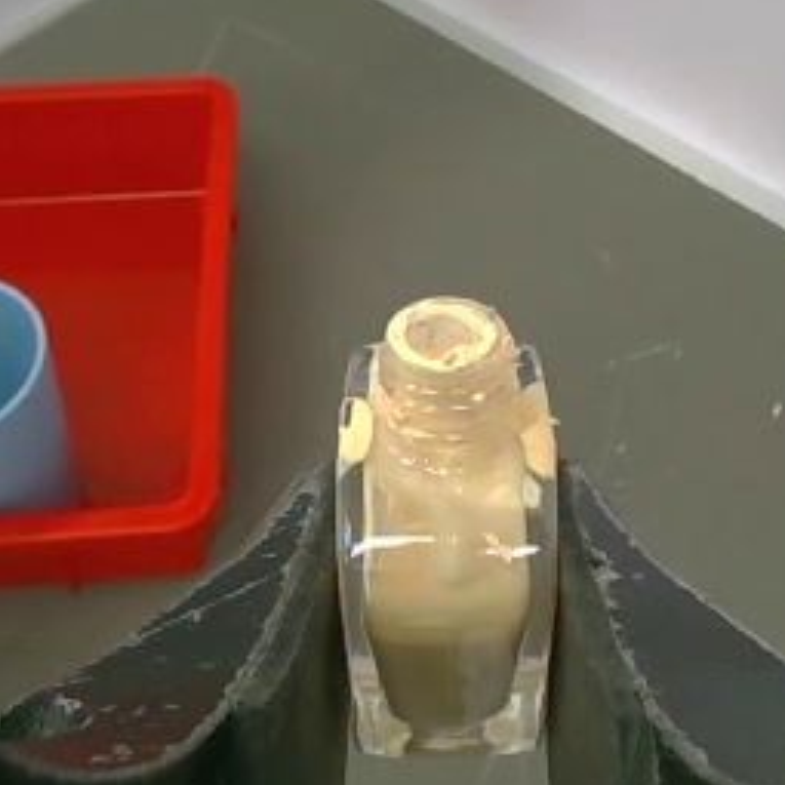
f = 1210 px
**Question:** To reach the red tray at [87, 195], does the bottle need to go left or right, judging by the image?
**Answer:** left

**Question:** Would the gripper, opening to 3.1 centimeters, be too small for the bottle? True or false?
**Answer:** false

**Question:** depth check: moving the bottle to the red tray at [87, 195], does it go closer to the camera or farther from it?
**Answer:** farther

